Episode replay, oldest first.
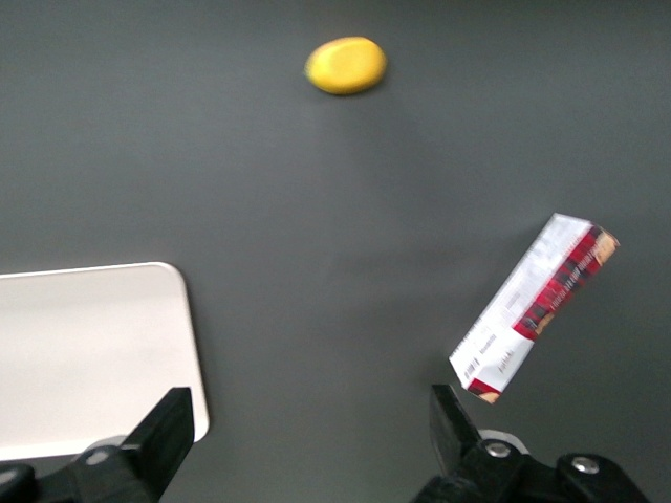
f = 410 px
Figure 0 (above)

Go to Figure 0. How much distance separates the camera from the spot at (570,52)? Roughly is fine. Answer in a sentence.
It's roughly 46 centimeters from the lens.

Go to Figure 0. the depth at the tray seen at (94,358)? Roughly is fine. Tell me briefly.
53 centimeters.

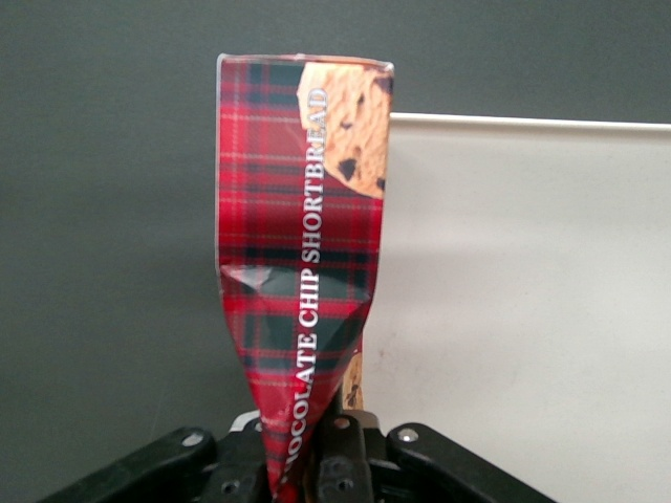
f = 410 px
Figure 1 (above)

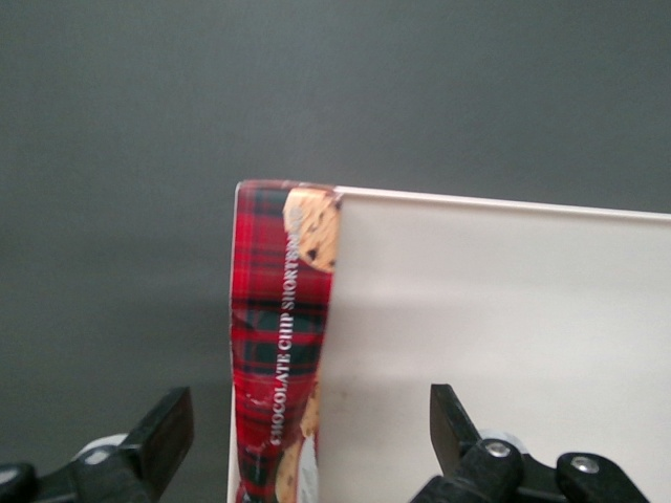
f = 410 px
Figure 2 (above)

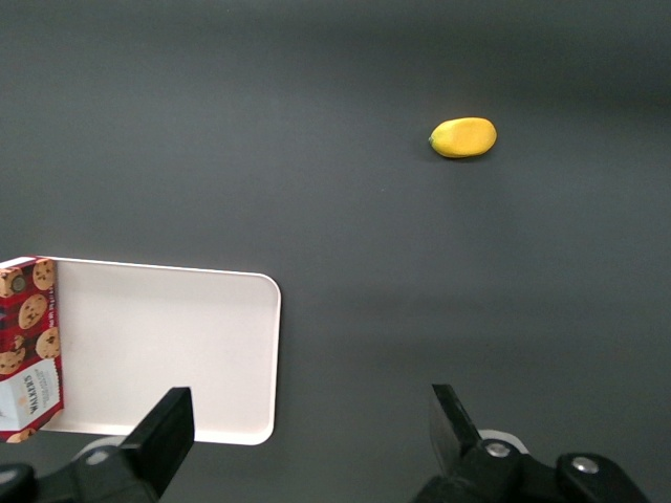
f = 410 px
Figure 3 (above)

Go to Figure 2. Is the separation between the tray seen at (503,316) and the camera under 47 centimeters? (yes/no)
Yes.

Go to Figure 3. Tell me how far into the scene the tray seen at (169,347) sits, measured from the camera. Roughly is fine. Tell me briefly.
Depth: 56 centimeters.

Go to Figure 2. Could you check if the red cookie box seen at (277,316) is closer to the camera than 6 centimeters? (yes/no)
No.

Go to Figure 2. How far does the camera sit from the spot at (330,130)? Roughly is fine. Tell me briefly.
Depth: 24 centimeters.

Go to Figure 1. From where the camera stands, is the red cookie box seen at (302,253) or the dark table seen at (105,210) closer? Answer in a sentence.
The red cookie box is nearer.

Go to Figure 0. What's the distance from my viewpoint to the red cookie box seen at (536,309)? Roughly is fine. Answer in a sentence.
That's 43 centimeters.

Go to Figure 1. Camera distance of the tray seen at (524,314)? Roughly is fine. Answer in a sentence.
The depth is 24 centimeters.

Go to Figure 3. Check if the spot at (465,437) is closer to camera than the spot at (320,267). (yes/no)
Yes.

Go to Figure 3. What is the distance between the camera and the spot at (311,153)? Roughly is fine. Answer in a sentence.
It's about 53 centimeters away.

